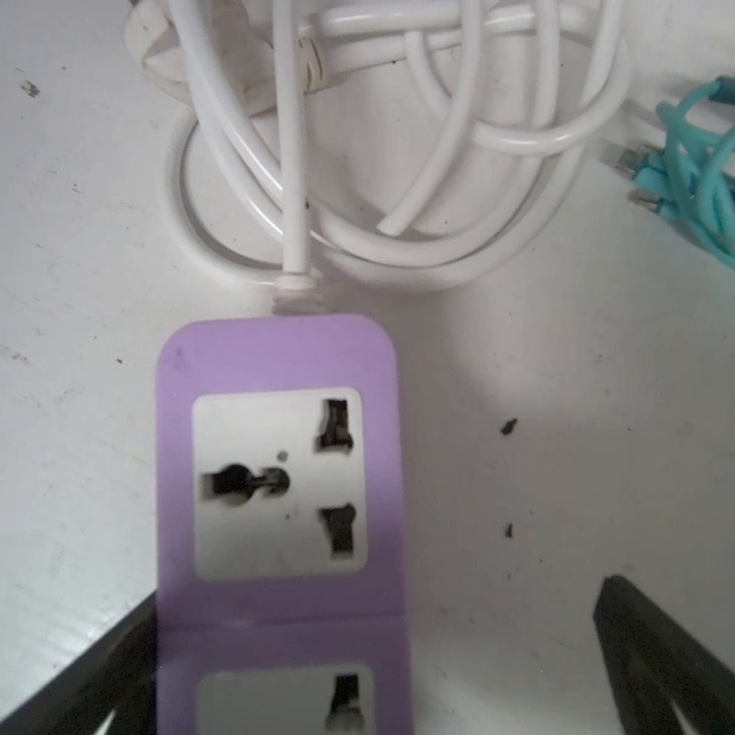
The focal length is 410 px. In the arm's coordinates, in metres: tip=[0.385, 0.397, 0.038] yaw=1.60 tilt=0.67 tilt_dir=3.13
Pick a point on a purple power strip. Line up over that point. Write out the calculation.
Purple power strip: at (304, 621)
Going straight down, the gripper lands at: (399, 598)
Error right in the picture ≈ -0.018 m
Error up in the picture ≈ 0.001 m
Picture right, in the arm's axes = (cos(yaw), sin(yaw)) = (cos(1.60), sin(1.60)) = (-0.029, 1.000)
Picture up, in the arm's axes = (-sin(yaw), cos(yaw)) = (-1.000, -0.029)
Move = error right × picture right + error up × picture up = -0.018 × (-0.029, 1.000) + 0.001 × (-1.000, -0.029) = (0.000, -0.018) m
Target = tip + move = (0.385, 0.397) + (0.000, -0.018) = (0.385, 0.379) m
Length of the move = √(0.000² + (-0.018)²) = 0.018 m
Lined up before moving (within 0.02 m)? 0.018 < 0.02, so yes
